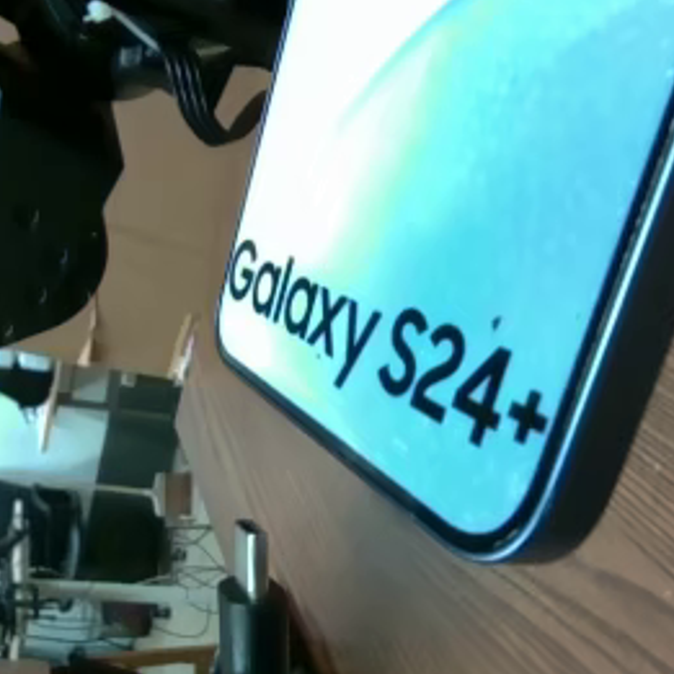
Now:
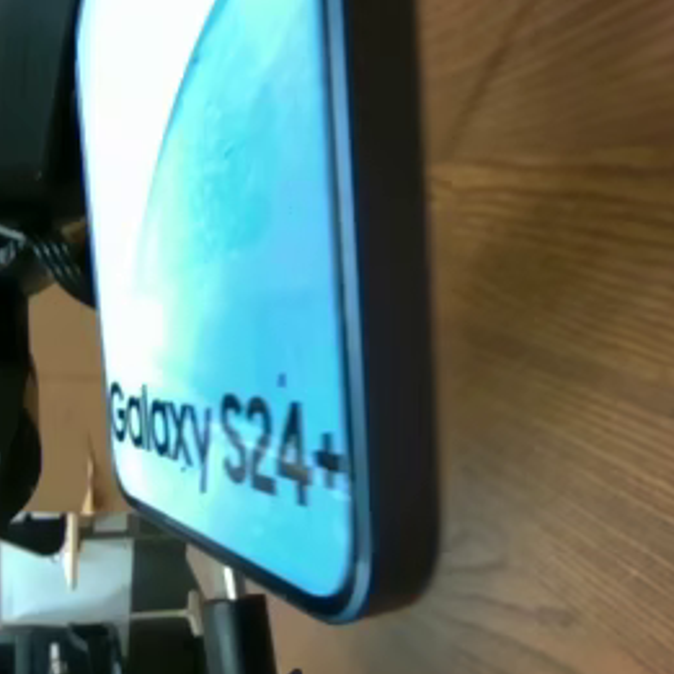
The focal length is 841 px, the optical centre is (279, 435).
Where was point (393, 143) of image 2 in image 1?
moved
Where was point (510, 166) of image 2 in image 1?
hidden
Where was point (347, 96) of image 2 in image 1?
moved
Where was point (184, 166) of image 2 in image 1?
moved
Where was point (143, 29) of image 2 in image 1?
out of view
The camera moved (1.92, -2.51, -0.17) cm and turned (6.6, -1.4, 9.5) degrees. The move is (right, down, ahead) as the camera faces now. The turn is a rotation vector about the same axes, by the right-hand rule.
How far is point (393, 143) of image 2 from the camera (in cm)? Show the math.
Same point in image 1: it moved, so can't triangulate
Depth ≈ 6.2 cm
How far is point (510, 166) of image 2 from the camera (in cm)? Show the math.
Same point in image 1: hidden, so can't triangulate
Depth ≈ 35.0 cm
